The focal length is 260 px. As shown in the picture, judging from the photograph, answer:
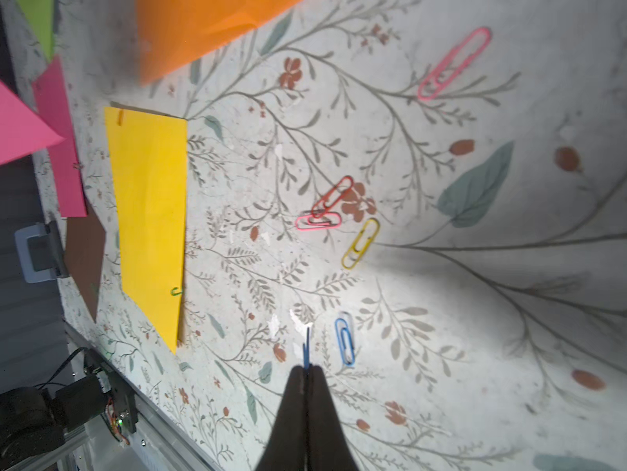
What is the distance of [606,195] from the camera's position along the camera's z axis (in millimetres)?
83

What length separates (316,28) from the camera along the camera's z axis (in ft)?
0.421

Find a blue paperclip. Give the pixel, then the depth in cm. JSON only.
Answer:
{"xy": [307, 346], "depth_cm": 16.4}

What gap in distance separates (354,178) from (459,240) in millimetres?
53

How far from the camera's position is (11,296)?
0.559 m

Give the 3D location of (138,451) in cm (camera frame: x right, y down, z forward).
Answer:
(-27.4, 31.5, 41.4)

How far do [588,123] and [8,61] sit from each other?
88.9cm

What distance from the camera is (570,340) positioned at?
0.094 metres

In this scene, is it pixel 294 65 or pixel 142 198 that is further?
pixel 142 198

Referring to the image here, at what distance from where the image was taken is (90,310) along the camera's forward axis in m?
0.459

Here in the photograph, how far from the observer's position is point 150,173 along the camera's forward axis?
248mm

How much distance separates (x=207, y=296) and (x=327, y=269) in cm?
13.1

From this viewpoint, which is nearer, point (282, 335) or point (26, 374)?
point (282, 335)

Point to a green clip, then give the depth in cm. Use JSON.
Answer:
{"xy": [177, 291], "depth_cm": 25.2}

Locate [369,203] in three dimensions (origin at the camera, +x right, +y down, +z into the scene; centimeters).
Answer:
(2.7, -1.5, 12.9)

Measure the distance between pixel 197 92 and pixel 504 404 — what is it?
244mm

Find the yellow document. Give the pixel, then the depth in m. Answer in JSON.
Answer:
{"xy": [150, 220], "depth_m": 0.267}

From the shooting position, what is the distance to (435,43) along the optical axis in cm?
10.2

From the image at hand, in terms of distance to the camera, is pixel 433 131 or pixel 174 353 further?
pixel 174 353

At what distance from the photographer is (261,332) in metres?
0.193
